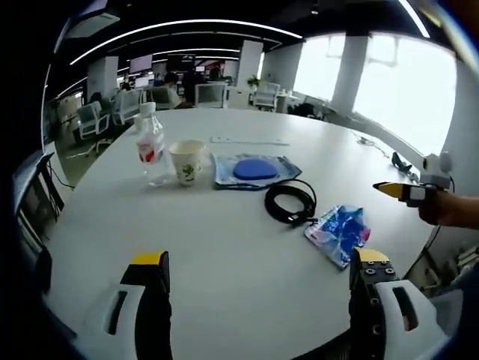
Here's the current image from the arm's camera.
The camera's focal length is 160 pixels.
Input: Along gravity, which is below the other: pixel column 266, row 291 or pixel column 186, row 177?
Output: Pixel column 266, row 291
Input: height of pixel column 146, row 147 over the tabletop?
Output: 9.9 cm
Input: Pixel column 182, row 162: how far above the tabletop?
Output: 6.3 cm
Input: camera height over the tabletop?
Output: 21.9 cm
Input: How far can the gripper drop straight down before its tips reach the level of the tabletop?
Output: 10.4 cm
